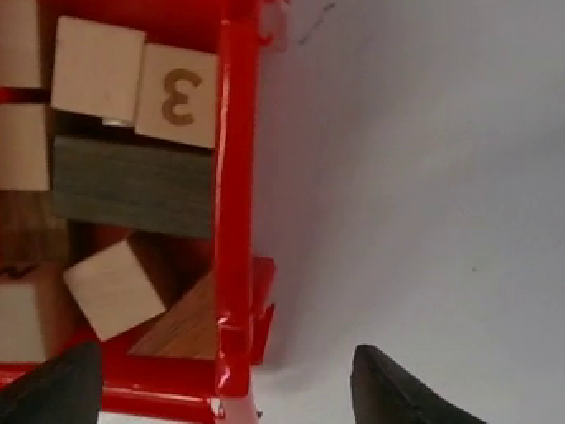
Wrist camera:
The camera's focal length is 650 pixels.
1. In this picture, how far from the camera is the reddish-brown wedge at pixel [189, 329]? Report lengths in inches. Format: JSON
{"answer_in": 9.1}
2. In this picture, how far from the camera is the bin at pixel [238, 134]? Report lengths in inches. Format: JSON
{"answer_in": 6.4}
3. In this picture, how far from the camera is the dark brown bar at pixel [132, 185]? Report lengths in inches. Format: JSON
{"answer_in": 8.7}
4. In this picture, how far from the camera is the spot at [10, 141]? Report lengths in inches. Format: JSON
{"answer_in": 8.8}
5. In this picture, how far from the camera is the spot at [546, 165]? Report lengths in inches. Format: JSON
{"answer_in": 9.4}
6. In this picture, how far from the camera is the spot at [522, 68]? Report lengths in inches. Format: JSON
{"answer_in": 9.2}
